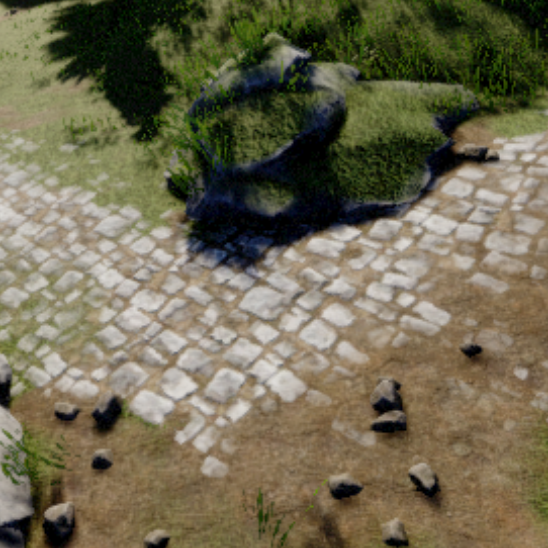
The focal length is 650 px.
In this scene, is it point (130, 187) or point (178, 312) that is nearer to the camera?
point (178, 312)

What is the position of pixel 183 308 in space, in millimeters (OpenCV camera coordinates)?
(-1060, 348, 7434)

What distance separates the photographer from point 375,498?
5.59 m

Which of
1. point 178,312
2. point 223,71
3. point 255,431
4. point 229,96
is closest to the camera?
point 255,431

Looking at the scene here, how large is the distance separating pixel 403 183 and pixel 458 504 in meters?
3.99

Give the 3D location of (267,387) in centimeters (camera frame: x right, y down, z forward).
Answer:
(-12, 99, 648)

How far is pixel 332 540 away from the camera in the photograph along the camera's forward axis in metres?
5.37

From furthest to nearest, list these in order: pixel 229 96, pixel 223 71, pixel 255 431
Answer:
pixel 223 71
pixel 229 96
pixel 255 431

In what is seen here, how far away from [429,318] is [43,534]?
13.2 feet

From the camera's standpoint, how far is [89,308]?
25.1 feet

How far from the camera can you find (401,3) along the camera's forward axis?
1159 centimetres

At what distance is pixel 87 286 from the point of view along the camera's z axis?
796 centimetres

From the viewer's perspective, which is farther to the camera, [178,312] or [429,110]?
[429,110]

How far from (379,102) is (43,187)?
5.36 meters

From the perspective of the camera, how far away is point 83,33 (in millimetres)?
16108

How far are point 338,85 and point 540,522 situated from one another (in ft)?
20.4

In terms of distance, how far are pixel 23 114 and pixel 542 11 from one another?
382 inches

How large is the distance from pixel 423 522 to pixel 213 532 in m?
1.54

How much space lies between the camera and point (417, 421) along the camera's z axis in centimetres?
606

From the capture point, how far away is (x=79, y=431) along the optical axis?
632 cm

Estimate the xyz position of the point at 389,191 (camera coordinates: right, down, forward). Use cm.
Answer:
(135, -108, 831)

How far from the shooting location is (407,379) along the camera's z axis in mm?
6388
